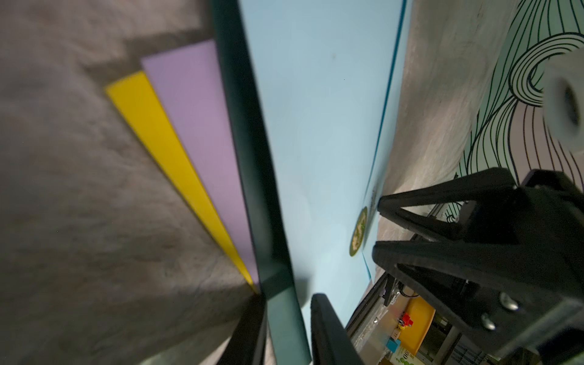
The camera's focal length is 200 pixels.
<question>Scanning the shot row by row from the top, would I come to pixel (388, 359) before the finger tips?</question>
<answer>no</answer>
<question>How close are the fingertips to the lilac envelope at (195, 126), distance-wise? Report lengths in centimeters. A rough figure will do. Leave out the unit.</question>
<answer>8</answer>
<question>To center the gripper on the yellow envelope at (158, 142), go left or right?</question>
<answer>left</answer>
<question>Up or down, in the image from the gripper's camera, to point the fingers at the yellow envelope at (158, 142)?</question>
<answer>up</answer>
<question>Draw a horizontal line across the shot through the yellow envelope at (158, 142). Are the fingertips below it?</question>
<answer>yes</answer>
